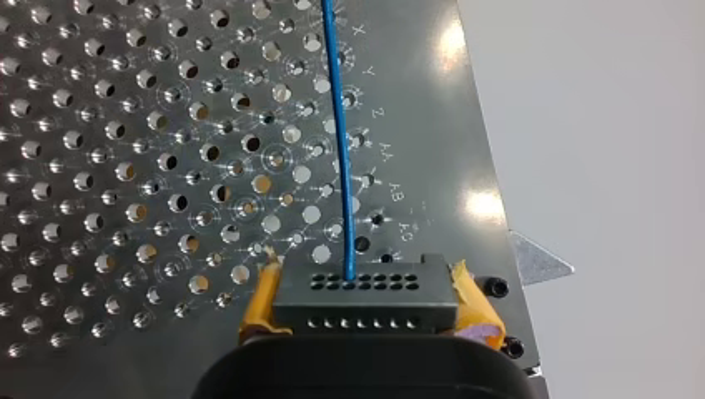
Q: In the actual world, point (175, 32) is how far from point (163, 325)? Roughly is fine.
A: It's about 14 centimeters.
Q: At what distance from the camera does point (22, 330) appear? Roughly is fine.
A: About 24 centimeters from the camera.
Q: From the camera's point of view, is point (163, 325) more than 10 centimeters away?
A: yes
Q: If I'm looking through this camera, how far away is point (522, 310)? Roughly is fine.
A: 25 centimeters.
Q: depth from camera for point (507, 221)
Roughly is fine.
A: Somewhere near 26 centimeters.
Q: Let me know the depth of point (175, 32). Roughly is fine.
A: I'd estimate 24 centimeters.
